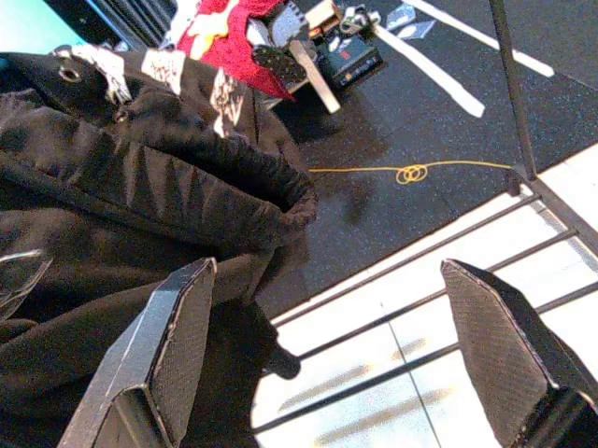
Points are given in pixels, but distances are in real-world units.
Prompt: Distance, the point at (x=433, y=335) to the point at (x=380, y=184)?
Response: 52.7 centimetres

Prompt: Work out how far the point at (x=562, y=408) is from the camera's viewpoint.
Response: 6.7 centimetres

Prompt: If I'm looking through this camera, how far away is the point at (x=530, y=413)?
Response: 7.2 centimetres

